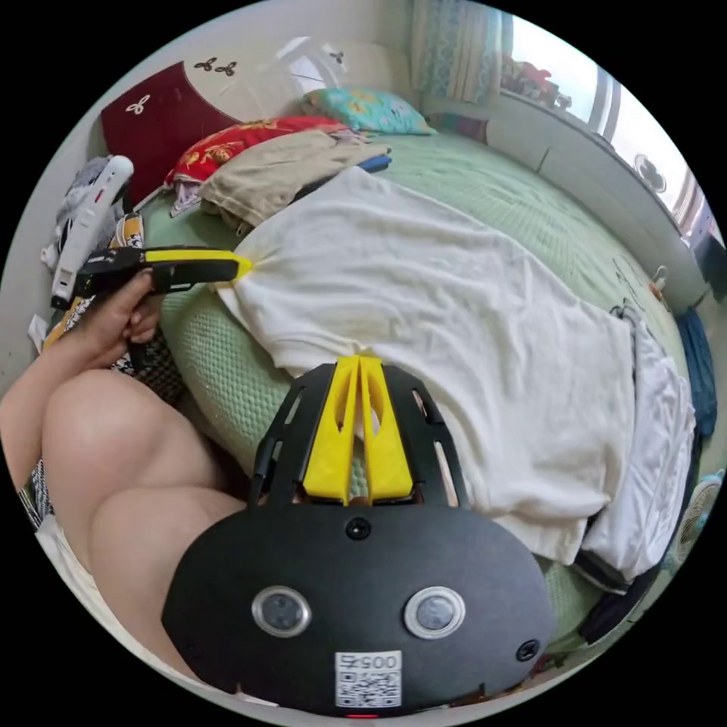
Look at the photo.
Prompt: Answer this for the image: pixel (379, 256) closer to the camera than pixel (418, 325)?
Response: No.

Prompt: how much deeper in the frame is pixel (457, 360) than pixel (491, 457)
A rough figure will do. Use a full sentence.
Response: The distance from the camera to pixel (457, 360) minus the distance to pixel (491, 457) comes out to 3 cm.

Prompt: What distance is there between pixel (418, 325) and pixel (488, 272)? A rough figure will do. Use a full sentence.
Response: The distance from pixel (418, 325) to pixel (488, 272) is 12 cm.

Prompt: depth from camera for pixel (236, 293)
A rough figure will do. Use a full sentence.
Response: From the look of it, pixel (236, 293) is 20 cm from the camera.

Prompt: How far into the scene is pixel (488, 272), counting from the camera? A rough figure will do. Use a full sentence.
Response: The range from the camera to pixel (488, 272) is 20 cm.

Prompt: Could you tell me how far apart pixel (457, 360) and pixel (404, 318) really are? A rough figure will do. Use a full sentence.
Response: The vector from pixel (457, 360) to pixel (404, 318) has a length of 6 cm.

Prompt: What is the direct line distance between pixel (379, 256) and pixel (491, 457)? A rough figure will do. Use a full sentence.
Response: The distance from pixel (379, 256) to pixel (491, 457) is 21 cm.

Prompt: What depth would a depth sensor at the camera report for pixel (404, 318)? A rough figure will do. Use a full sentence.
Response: Pixel (404, 318) lies at roughly 18 cm from the camera.

